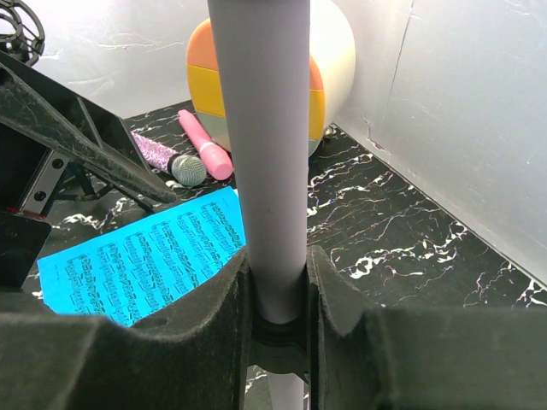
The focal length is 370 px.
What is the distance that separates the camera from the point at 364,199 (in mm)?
595

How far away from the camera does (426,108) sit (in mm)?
564

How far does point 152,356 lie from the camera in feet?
0.15

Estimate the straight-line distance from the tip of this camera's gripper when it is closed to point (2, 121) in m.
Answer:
0.12

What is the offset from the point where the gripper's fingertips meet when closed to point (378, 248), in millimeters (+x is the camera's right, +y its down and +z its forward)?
(148, 43, 374)

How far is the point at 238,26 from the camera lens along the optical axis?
0.225ft

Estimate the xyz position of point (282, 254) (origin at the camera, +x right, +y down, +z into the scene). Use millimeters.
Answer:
(3, 14, 107)

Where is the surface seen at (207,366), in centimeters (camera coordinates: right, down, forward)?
(-1.2, 3.0, 6.9)

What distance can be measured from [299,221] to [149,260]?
467 mm

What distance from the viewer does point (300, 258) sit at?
0.369 ft

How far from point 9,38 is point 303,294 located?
54.7 cm

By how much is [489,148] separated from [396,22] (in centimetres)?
24.0

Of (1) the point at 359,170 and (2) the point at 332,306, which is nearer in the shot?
(2) the point at 332,306

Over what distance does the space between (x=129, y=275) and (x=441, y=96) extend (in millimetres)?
512

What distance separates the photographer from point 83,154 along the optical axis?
0.16 meters

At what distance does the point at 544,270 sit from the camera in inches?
18.45

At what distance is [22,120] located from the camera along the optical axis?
0.503ft

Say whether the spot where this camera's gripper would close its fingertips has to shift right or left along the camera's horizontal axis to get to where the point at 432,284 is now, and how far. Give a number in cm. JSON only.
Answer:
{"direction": "right", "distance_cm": 20.8}

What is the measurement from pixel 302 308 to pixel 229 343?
3.9cm

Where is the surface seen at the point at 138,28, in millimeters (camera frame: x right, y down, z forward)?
(-262, -343, 739)

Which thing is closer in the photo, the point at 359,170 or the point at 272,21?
the point at 272,21

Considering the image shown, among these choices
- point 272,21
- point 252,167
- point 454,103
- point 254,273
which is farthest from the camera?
point 454,103

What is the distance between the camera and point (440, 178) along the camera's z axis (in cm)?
58.1

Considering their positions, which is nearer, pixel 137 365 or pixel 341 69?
pixel 137 365

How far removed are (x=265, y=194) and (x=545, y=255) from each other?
52.7 centimetres

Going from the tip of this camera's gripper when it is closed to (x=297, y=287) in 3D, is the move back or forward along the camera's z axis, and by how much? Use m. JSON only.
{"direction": "back", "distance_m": 0.031}

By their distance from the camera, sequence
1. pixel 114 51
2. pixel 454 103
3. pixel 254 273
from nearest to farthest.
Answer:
1. pixel 254 273
2. pixel 454 103
3. pixel 114 51
